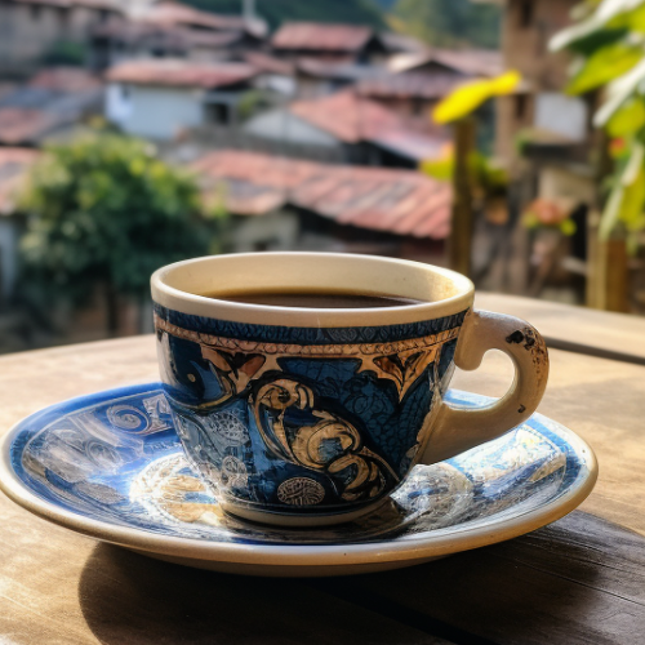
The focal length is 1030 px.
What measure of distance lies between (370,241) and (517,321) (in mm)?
6210

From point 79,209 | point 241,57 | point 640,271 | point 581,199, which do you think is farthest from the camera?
point 241,57

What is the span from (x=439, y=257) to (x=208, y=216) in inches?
163

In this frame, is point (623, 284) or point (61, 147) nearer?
point (623, 284)

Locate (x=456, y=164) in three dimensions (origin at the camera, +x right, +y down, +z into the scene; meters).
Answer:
(0.32, -0.37, 2.40)

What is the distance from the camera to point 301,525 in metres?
0.45

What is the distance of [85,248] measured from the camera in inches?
344

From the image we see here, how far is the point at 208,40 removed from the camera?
16395mm

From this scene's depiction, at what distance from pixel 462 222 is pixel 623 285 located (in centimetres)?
41

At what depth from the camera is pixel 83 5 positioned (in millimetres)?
19041

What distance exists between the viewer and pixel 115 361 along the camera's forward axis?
79 centimetres

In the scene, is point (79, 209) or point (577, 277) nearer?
point (577, 277)

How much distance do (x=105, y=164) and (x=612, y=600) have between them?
341 inches

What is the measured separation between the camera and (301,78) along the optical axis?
1525cm

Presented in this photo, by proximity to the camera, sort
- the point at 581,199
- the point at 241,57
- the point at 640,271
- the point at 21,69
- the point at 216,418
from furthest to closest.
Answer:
1. the point at 21,69
2. the point at 241,57
3. the point at 581,199
4. the point at 640,271
5. the point at 216,418

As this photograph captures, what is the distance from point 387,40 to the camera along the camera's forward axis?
58.3ft

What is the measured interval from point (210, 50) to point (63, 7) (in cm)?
460

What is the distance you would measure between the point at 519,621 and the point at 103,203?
8.57 metres

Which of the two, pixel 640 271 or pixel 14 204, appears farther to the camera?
pixel 14 204

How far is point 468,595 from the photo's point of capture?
16.2 inches

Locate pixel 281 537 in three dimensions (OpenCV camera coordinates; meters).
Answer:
(-0.02, 0.09, 0.44)

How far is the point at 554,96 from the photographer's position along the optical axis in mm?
7472

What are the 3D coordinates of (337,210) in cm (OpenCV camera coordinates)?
(11, -80, 726)
